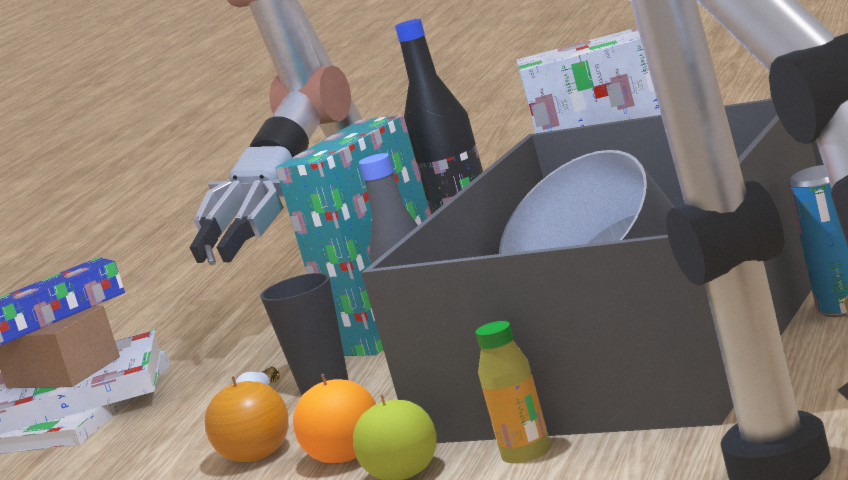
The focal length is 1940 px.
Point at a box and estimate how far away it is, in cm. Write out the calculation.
Position in the image: (60, 352)
Endpoints: (46, 326), (71, 386)
Span in pixels = √((71 − 46)² + (386 − 326)²) = 65 px
Real span ≈ 6.9 cm
Distance from the camera = focal length × real span / span in pixels = 1940 × 6.9 / 65 = 205.9 cm
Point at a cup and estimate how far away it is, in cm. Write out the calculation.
Position in the image: (307, 328)
Endpoints: (279, 342), (337, 322)
Span in pixels = √((337 − 279)² + (342 − 322)²) = 61 px
Real span ≈ 6.2 cm
Distance from the camera = focal length × real span / span in pixels = 1940 × 6.2 / 61 = 197.2 cm
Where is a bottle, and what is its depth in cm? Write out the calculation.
Position in the image: (510, 395)
Endpoints: (491, 323), (528, 460)
Span in pixels = √((528 − 491)² + (460 − 323)²) = 142 px
Real span ≈ 12.2 cm
Distance from the camera = focal length × real span / span in pixels = 1940 × 12.2 / 142 = 166.7 cm
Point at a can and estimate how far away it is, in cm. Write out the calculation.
Position in the image: (821, 239)
Endpoints: (807, 168), (840, 316)
Span in pixels = √((840 − 807)² + (316 − 168)²) = 152 px
Real span ≈ 14.0 cm
Distance from the camera = focal length × real span / span in pixels = 1940 × 14.0 / 152 = 178.7 cm
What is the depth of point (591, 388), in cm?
166.6
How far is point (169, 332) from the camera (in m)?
2.325
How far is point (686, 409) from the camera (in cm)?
163.4
